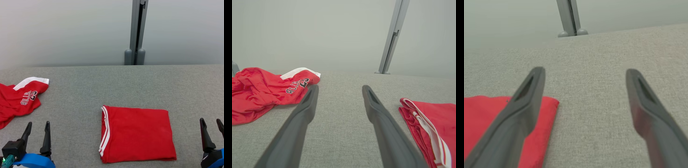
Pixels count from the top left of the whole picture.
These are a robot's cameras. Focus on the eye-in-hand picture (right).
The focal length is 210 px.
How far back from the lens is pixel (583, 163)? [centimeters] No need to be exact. The estimated depth of pixel (583, 163) from the camera is 21 centimeters.
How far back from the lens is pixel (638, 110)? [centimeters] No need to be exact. The estimated depth of pixel (638, 110) from the camera is 8 centimeters.
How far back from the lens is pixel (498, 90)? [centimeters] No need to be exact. The estimated depth of pixel (498, 90) from the camera is 32 centimeters.
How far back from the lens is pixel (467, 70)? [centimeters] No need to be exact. The estimated depth of pixel (467, 70) from the camera is 39 centimeters.
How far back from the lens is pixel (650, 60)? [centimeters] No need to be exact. The estimated depth of pixel (650, 60) from the camera is 31 centimeters.
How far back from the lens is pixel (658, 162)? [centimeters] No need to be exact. The estimated depth of pixel (658, 162) from the camera is 7 centimeters.
